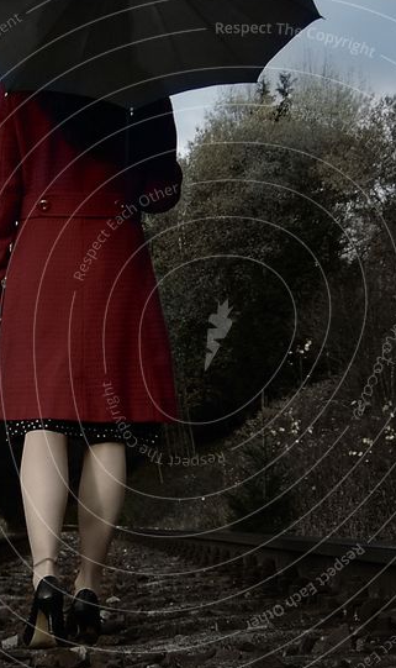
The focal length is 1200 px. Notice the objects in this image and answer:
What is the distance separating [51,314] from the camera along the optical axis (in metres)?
3.18

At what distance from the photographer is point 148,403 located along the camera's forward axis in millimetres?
3210

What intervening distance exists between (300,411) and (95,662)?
38.7ft

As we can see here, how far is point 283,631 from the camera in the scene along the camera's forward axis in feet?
11.7

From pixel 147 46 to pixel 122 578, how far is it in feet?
16.9

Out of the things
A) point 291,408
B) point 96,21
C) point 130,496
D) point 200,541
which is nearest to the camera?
point 96,21

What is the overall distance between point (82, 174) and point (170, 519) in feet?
58.9

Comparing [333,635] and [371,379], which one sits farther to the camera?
[371,379]

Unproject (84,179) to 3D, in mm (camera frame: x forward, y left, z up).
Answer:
(3159, 296, 402)

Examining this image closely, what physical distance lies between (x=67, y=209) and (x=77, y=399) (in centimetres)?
50

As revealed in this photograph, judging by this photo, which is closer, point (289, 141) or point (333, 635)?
point (333, 635)

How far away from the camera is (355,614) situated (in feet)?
12.8

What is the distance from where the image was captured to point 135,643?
3.61 metres

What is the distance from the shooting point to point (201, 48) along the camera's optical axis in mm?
3289

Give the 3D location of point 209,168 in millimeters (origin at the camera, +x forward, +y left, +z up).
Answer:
(22817, -210, 3117)

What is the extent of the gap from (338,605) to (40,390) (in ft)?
5.00

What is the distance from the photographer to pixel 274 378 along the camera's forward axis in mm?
20390

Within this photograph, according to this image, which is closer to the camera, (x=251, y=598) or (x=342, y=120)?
(x=251, y=598)

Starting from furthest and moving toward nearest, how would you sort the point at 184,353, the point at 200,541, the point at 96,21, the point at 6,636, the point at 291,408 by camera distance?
1. the point at 184,353
2. the point at 291,408
3. the point at 200,541
4. the point at 6,636
5. the point at 96,21

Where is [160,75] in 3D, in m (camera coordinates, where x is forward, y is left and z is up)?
(3.09, 0.09, 0.66)

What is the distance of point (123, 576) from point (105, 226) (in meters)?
5.25

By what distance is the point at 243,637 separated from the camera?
3.47 meters

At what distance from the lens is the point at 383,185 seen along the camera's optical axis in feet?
42.9
